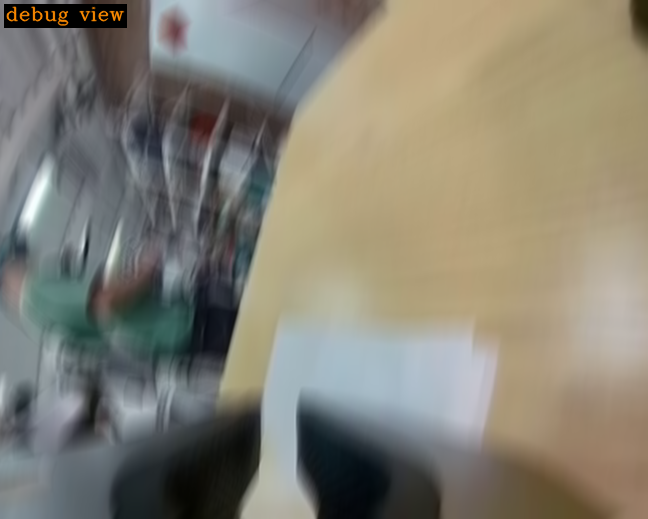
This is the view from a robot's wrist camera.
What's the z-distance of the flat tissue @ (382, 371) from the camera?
About 11.4 centimeters
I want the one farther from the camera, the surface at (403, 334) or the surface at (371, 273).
The surface at (371, 273)
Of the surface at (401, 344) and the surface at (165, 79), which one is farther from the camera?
The surface at (165, 79)
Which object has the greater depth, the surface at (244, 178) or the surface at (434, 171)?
The surface at (244, 178)
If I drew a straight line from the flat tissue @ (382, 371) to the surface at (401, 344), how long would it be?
About 1.7 centimeters
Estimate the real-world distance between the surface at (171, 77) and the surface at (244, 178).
About 121.6 centimeters
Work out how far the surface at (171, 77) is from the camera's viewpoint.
About 168.8 centimeters
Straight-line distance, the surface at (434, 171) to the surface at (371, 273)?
About 6.8 centimeters
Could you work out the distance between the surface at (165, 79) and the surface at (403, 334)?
About 276.2 centimeters
